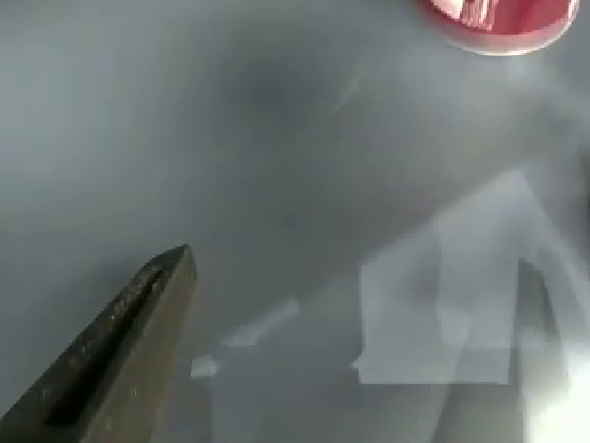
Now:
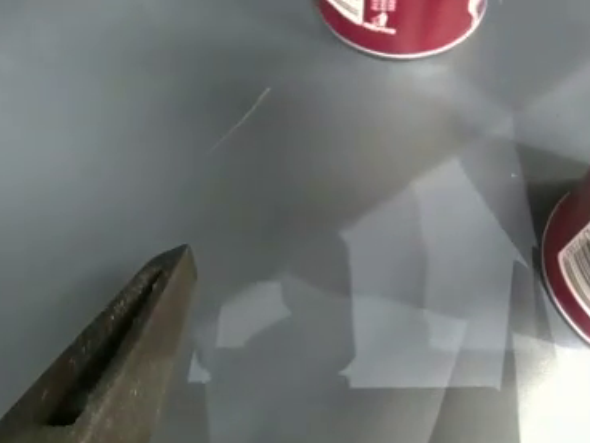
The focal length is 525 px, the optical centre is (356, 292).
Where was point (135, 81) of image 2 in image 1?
[203, 72]
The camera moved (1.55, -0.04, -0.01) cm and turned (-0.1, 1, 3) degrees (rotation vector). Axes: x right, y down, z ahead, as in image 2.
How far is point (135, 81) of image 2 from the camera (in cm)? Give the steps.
Match in image 1: (203, 72)
Lens distortion: small
With the camera's turn undone = (203, 72) rotated by (0.1, -1, -3) degrees = (181, 78)
Shift in x = 181 - 135 = 46 px
Pixels from centre = 181 - 356 = -175 px
Depth = (focal length * move right - pixels from centre * move ahead) / shift = (525 * 1.55 - (-175) * (-0.01)) / 46 = (813.75 - 1.75) / 46 = 812 / 46 = 17.7 cm
